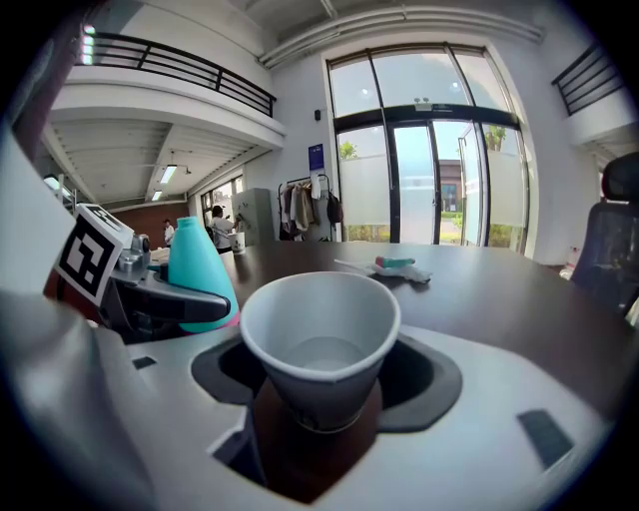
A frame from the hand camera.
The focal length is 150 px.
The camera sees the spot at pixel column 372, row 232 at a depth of 101.4 in.
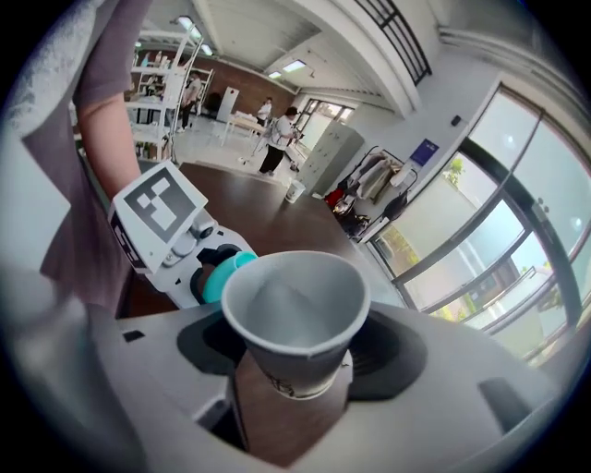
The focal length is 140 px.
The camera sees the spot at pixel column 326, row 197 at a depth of 110.8 in.
